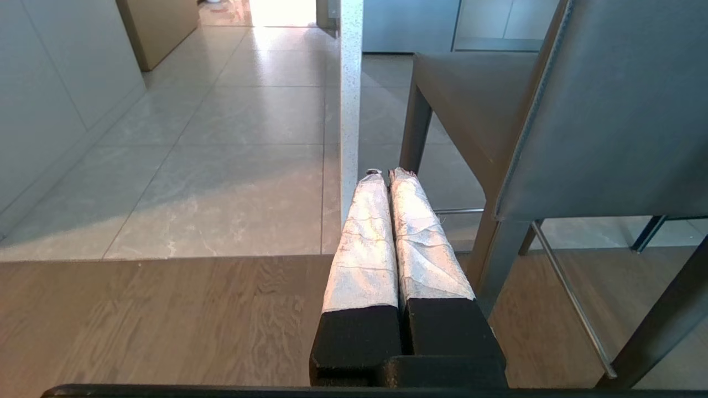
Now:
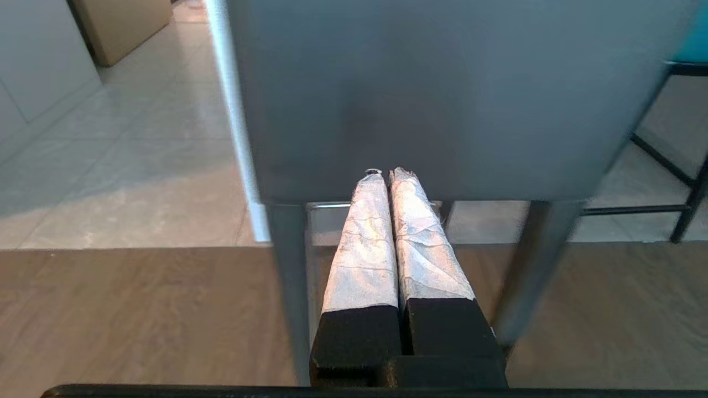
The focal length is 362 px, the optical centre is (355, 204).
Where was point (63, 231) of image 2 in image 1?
[145, 240]
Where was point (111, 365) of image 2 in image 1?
[226, 377]
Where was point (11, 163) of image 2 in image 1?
[76, 171]
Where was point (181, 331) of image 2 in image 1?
[288, 342]
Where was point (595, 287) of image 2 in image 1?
hidden
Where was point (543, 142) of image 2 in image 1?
out of view
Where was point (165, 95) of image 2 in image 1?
[211, 100]
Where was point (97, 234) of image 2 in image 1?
[179, 243]
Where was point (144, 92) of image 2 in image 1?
[189, 97]
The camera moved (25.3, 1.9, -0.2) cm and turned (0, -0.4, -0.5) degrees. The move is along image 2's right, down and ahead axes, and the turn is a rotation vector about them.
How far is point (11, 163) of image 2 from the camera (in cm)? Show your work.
Same point in image 1: (76, 171)
Lens distortion: small
Corrected for the turn = (76, 171) rotated by (0, 0.4, 0.5) degrees = (80, 169)
Shift in x = 80 - 11 = 69 px
Pixels from centre = 80 - 355 = -275 px
Depth = (focal length * move right - pixels from centre * move ahead) / shift = (362 * 25.3 - (-275) * (-0.2)) / 69 = (9158.6 - 55) / 69 = 9103.6 / 69 = 131.9 cm
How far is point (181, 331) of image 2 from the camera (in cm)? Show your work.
Same point in image 1: (288, 342)
Lens distortion: small
Corrected for the turn = (288, 342) rotated by (0, 0.4, 0.5) degrees = (289, 341)
Shift in x = 289 - 181 = 108 px
Pixels from centre = 289 - 355 = -66 px
Depth = (focal length * move right - pixels from centre * move ahead) / shift = (362 * 25.3 - (-66) * (-0.2)) / 108 = (9158.6 - 13.2) / 108 = 9145.4 / 108 = 84.7 cm
